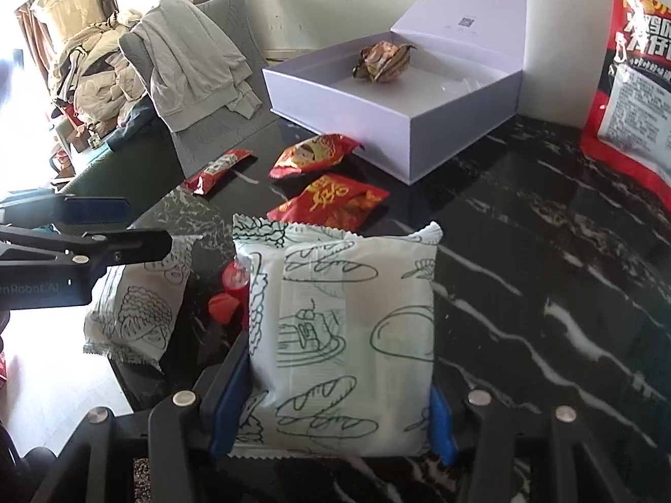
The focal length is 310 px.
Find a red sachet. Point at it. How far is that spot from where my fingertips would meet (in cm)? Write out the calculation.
Where the fingertips would meet: at (332, 340), depth ~ 12.9 cm
Red sachet: at (317, 154), depth ~ 24.1 cm
Forward = object depth - fingertip depth = 24.1 - 12.9 = 11.2 cm
Right of the fingertips ~ -1.1 cm
Down from the fingertips ~ -11.7 cm
Distance = sqrt(forward**2 + right**2 + down**2) = sqrt(11.2**2 + (-1.1)**2 + (-11.7)**2) = 16.2 cm
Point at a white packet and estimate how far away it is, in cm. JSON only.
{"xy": [339, 305], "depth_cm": 9.5}
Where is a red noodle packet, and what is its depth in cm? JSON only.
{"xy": [216, 169], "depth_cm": 27.8}
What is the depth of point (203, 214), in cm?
25.4
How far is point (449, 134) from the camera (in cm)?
22.8
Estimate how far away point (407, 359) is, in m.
0.09
